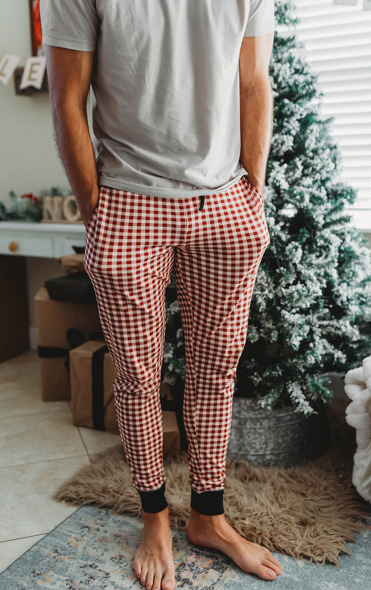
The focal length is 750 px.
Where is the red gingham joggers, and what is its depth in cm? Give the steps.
Pixel: (203, 306)
Edges: (158, 488), (176, 198)
Size in the image = √((176 - 158)² + (488 - 198)²) = 291 px
True size ≈ 78.5 cm
Depth = focal length × true size / size in the image = 750 × 78.5 / 291 = 202.3 cm
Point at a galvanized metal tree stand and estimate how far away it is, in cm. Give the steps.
Pixel: (276, 435)
Edges: (231, 431), (330, 437)
Size in the image = √((330 - 231)² + (437 - 431)²) = 99 px
True size ≈ 34.0 cm
Depth = focal length × true size / size in the image = 750 × 34.0 / 99 = 257.6 cm
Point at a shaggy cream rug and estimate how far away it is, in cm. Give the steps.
Pixel: (248, 501)
Edges: (66, 483), (366, 513)
Size in the image = √((366 - 66)² + (513 - 483)²) = 301 px
True size ≈ 95.8 cm
Depth = focal length × true size / size in the image = 750 × 95.8 / 301 = 238.7 cm
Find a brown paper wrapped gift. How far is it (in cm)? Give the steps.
Pixel: (58, 338)
Edges: (51, 400), (65, 302)
Size in the image = √((65 - 51)² + (400 - 302)²) = 99 px
True size ≈ 40.6 cm
Depth = focal length × true size / size in the image = 750 × 40.6 / 99 = 307.6 cm
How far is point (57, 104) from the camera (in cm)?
193.1
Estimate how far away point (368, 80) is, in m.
2.837
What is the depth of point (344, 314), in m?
2.508
